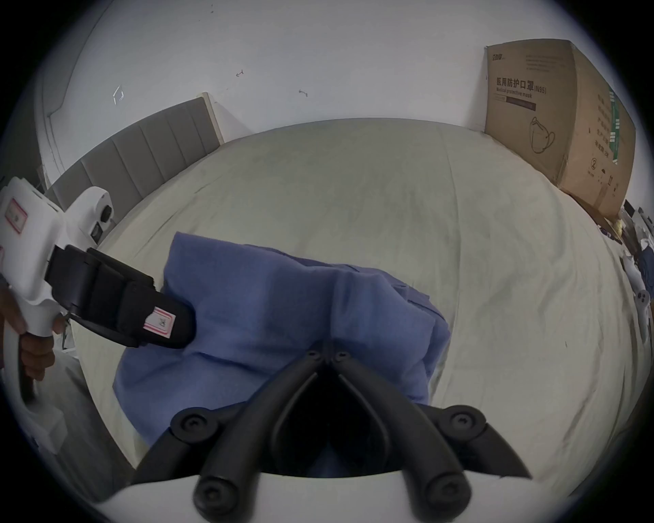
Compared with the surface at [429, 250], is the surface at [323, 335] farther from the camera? No.
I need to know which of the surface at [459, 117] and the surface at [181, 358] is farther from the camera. The surface at [459, 117], by depth.
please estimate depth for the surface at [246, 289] It's about 11.7 cm away.
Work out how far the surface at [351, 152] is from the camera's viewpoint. Looks like 35.4 cm.
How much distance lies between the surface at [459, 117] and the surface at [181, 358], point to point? Somewhere around 120.9 cm.
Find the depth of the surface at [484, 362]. Depth: 9.0 cm.
